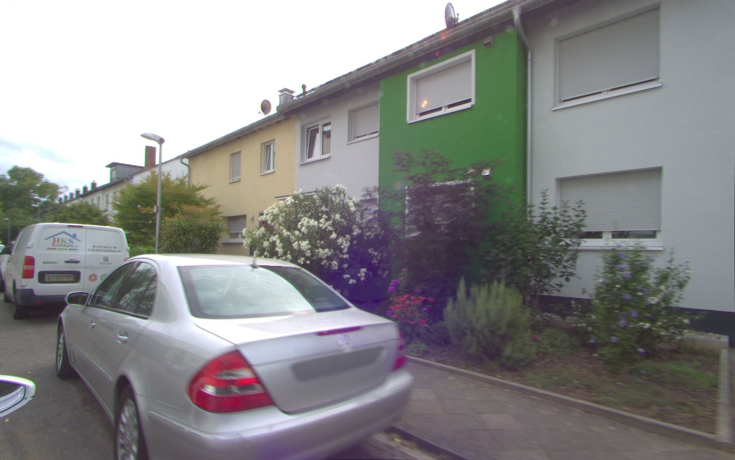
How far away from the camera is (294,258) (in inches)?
254

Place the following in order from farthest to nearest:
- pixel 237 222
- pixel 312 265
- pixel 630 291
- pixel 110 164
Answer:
pixel 110 164
pixel 237 222
pixel 312 265
pixel 630 291

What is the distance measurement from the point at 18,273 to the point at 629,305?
33.6 ft

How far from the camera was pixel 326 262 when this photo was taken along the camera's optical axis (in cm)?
671

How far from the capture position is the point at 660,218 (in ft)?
20.9

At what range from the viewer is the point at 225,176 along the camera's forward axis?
16988 mm

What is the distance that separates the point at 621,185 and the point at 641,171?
14.7 inches

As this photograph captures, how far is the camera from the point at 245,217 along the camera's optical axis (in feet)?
52.8

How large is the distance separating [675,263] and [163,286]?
7.23 meters

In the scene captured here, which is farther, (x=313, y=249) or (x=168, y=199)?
(x=168, y=199)

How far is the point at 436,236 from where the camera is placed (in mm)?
6820

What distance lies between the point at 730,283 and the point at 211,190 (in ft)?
58.9

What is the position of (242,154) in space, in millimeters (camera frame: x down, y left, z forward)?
(-3353, 5301, 15909)

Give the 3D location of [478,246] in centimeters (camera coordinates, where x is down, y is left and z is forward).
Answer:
(15, -192, 653)

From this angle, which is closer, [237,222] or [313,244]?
[313,244]

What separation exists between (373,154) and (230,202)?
28.3 ft

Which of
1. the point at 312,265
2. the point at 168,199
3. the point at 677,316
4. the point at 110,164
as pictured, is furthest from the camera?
the point at 110,164

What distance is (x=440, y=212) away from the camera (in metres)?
6.26

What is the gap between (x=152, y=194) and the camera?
1380 cm

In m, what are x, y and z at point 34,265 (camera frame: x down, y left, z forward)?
(0.53, 6.37, 7.18)

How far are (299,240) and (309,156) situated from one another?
23.8ft

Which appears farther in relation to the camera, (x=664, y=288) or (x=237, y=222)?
(x=237, y=222)

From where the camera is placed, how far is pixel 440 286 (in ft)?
20.9
